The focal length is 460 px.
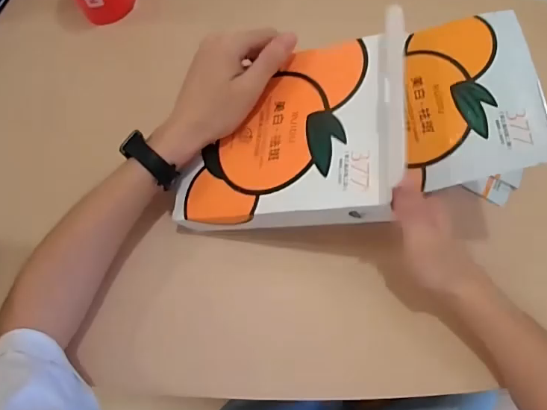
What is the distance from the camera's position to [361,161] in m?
0.325

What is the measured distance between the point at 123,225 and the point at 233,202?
10.0cm

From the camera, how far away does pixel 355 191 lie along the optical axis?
0.322m

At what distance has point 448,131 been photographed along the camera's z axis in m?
0.305

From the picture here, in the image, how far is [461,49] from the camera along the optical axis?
0.306m

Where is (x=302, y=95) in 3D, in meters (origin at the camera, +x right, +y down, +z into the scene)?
(0.021, -0.089, 0.369)

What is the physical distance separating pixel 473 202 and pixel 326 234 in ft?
0.543

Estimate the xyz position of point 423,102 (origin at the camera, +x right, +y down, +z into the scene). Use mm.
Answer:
(107, -76, 317)

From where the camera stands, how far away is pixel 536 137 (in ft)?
0.884

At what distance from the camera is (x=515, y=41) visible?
28.8cm

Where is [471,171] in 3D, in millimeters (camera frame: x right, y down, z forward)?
(135, -24, 296)

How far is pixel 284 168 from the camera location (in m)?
0.358

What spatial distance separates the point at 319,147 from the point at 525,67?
0.539 ft

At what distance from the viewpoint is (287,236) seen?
379mm

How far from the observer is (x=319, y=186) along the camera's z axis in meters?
0.337

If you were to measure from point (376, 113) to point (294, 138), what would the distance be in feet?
0.230
